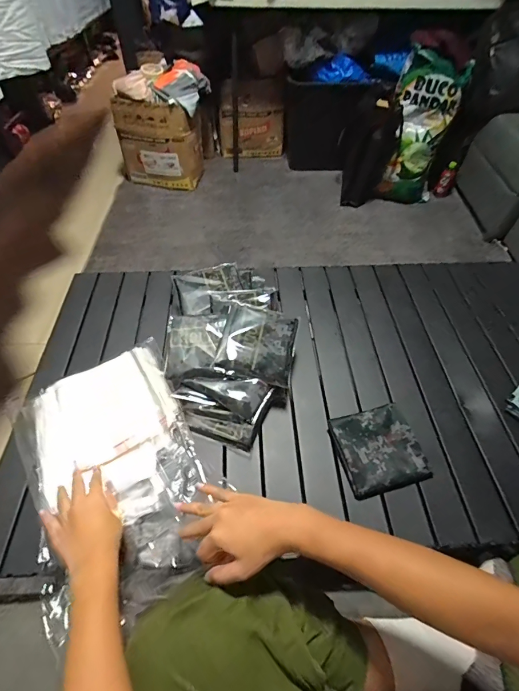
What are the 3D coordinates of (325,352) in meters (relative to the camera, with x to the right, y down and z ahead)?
(0.128, 0.013, 0.694)

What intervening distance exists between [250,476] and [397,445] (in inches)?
9.25

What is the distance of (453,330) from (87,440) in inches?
28.23

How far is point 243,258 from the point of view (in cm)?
161.8

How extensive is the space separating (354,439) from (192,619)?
12.83 inches

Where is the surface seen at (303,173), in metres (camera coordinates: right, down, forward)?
(0.245, -0.964, 2.000)

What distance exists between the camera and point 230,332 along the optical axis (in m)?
0.629

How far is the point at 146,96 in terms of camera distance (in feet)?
5.201

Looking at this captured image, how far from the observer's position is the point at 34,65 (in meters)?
0.977

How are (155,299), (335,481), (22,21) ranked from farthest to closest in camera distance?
(22,21), (155,299), (335,481)

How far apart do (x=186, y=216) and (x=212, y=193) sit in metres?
0.210

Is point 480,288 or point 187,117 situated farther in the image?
point 187,117

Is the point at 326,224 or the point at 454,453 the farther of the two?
the point at 326,224

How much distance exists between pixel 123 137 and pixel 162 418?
175.7cm

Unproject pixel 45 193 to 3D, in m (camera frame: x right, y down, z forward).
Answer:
(-1.153, -0.817, 1.919)

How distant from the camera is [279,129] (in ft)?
6.678

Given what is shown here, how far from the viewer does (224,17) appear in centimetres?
161.2

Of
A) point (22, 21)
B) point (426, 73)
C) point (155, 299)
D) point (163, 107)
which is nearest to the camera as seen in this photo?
point (155, 299)

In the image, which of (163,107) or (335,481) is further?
(163,107)

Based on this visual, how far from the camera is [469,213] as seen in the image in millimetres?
1591

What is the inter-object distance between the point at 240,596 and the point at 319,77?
211.5 centimetres

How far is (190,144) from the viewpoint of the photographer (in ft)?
5.742

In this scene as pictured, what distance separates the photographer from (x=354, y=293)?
808 millimetres
